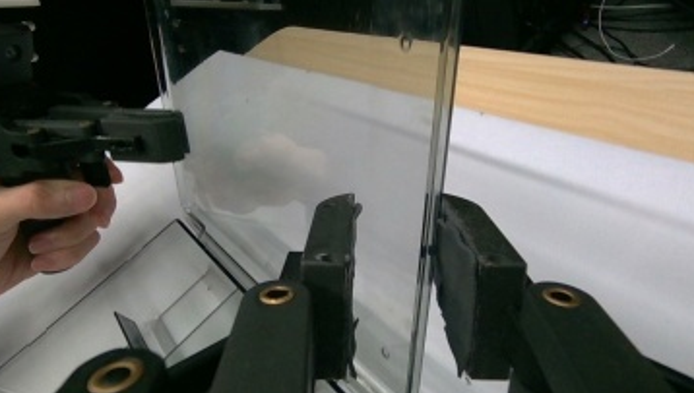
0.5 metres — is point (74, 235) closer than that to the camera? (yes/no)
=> Yes
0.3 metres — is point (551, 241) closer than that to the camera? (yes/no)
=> Yes
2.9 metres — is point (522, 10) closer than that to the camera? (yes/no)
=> Yes
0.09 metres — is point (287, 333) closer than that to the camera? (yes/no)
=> Yes
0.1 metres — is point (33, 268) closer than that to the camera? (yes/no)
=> No
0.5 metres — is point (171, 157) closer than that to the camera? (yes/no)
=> Yes
